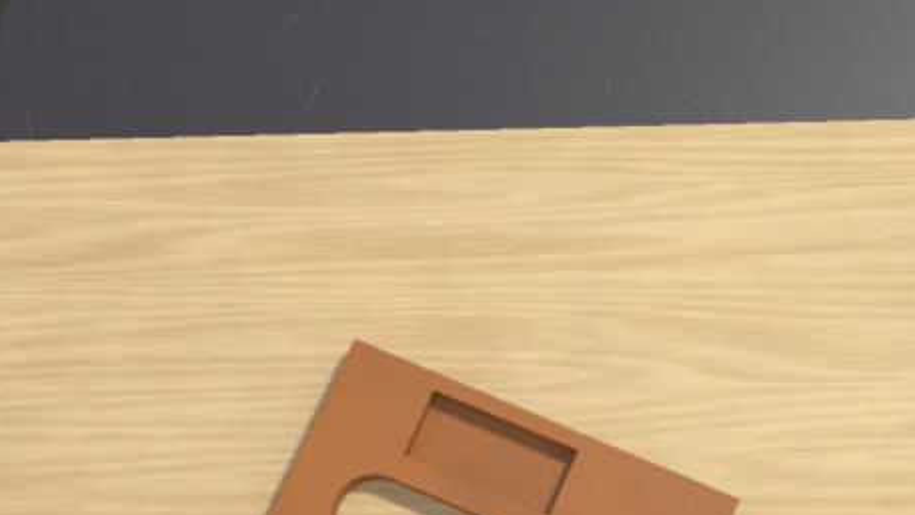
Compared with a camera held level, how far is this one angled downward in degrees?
about 70 degrees
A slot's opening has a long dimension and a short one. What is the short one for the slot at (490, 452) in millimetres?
about 26mm
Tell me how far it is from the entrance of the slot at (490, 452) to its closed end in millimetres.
about 8mm
